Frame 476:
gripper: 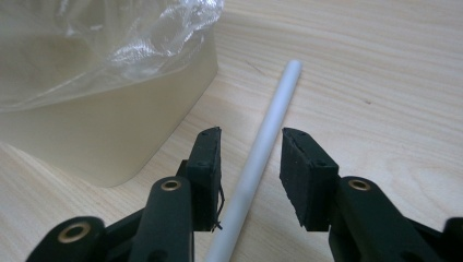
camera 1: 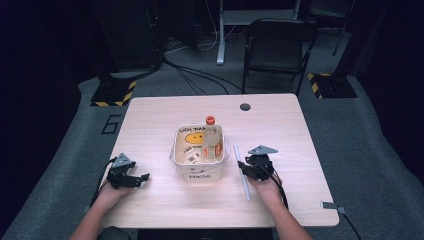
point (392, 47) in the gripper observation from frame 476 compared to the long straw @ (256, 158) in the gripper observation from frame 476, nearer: The long straw @ (256, 158) in the gripper observation from frame 476.
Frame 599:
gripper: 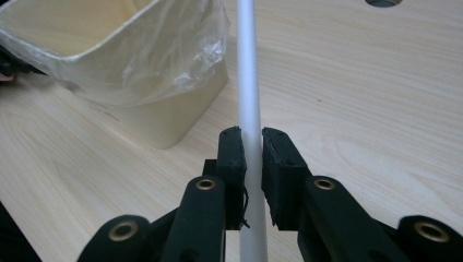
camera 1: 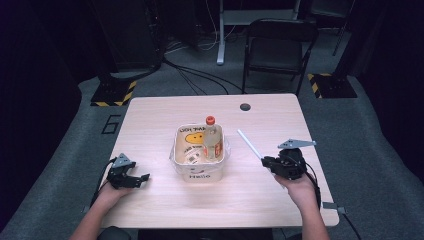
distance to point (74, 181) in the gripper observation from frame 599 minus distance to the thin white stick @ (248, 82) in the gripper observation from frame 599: 0.16 metres.
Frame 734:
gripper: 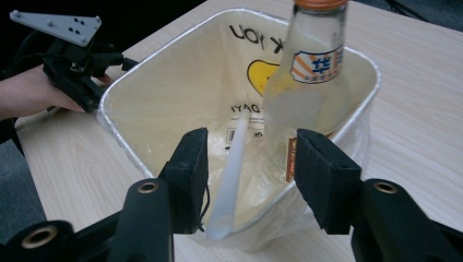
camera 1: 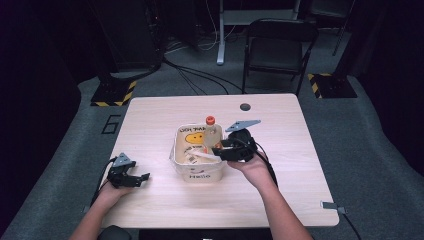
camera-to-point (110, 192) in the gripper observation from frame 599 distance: 0.26 metres.
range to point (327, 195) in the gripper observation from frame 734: 0.07 metres.
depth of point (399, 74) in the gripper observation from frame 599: 0.27 metres.
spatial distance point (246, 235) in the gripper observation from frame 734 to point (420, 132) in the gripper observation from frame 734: 0.27 metres.
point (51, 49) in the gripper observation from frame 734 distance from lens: 0.30 metres.
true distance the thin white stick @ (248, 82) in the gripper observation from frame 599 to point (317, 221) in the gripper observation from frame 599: 0.07 metres.
